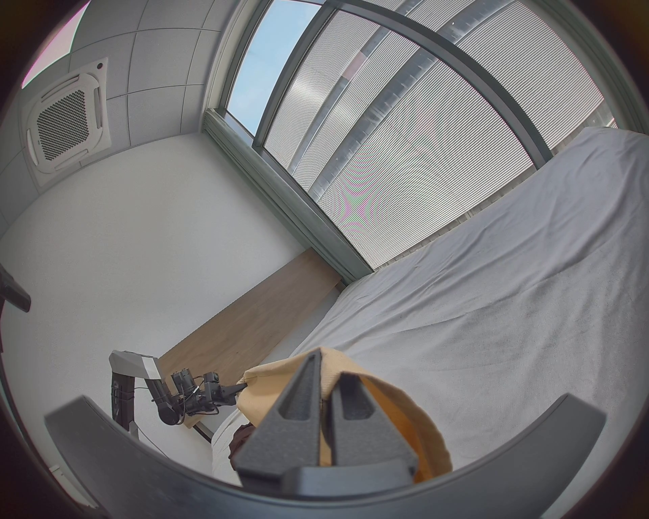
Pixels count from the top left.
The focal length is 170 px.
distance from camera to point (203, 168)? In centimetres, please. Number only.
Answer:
140
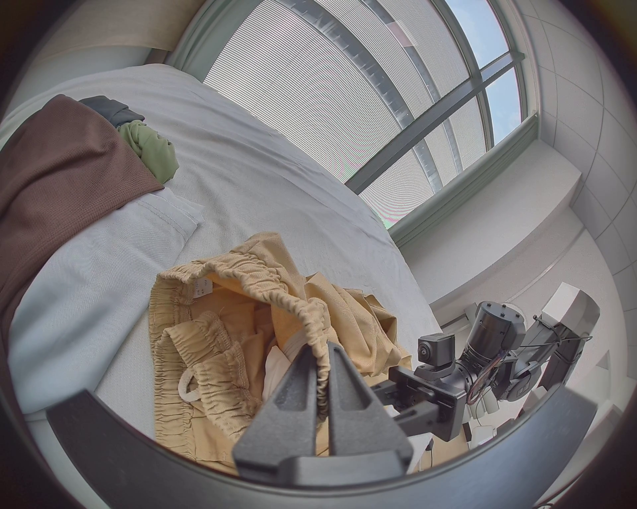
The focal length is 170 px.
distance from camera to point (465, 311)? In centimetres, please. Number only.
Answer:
171
